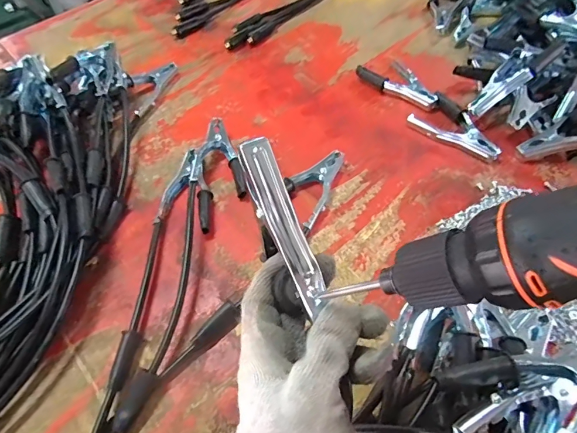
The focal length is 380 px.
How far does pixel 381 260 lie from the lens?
0.48 m

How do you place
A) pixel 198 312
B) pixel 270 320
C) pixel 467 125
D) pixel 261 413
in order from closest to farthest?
1. pixel 261 413
2. pixel 270 320
3. pixel 198 312
4. pixel 467 125

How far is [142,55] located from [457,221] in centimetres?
66.8

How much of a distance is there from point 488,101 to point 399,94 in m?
0.14

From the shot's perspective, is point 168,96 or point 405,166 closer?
point 405,166

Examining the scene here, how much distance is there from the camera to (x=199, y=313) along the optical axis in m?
0.46

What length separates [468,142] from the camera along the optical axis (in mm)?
571

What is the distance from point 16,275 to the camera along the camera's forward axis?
0.47 m

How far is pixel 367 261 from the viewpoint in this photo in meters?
0.48

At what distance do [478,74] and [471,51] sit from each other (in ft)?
0.24

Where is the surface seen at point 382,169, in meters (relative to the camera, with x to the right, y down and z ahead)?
(0.139, -0.069, 0.569)

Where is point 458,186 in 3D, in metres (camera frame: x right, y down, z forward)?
(0.241, -0.041, 0.544)

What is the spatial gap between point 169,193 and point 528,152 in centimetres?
51.3

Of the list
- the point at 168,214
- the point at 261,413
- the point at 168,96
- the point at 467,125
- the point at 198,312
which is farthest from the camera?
the point at 168,96

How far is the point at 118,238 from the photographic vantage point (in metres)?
0.52

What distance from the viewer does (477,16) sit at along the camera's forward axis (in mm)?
792

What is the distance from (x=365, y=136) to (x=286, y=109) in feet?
0.47

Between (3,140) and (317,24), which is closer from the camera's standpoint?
(3,140)

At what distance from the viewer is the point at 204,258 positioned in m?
0.49

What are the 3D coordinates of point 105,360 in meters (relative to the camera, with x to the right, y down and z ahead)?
(-0.209, 0.164, 0.429)

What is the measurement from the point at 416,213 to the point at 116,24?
29.50 inches

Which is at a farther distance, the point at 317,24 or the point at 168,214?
the point at 317,24

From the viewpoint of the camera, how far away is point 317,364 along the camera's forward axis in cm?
20.4
